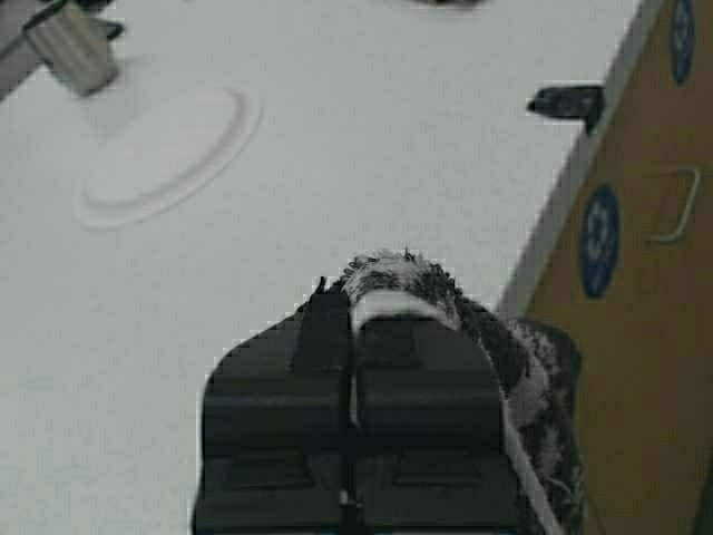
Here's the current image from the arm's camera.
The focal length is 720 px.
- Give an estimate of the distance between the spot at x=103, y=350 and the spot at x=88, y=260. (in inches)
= 5.1
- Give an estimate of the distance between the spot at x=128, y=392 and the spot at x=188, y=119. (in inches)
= 12.9
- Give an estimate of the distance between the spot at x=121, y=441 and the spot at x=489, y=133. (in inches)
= 12.6
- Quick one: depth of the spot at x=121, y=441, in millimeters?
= 447
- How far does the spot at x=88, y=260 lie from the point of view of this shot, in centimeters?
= 62.1
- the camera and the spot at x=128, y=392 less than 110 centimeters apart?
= Yes.
